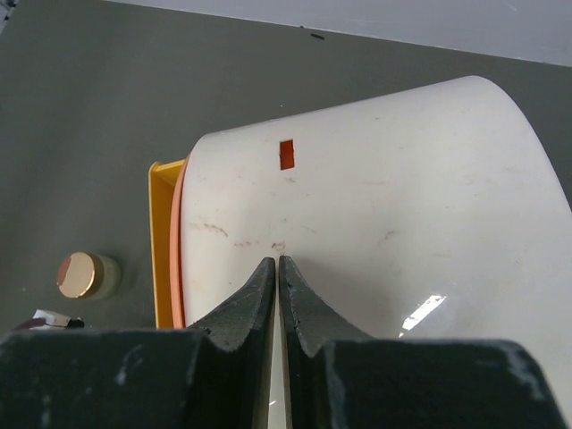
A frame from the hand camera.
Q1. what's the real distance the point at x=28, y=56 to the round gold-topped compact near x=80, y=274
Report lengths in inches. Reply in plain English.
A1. 17.5 inches or so.

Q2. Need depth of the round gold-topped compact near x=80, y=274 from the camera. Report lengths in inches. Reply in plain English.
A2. Looks like 16.4 inches.

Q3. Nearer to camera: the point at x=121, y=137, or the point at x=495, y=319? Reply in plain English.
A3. The closer one is the point at x=495, y=319.

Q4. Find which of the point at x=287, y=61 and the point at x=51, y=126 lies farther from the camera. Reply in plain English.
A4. My answer is the point at x=51, y=126.

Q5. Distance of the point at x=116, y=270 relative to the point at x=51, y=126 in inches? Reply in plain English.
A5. About 11.0 inches, straight-line.

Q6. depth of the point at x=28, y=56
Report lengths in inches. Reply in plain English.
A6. It's roughly 23.7 inches from the lens.

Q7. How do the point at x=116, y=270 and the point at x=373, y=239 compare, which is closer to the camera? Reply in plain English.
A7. The point at x=373, y=239, it seems.

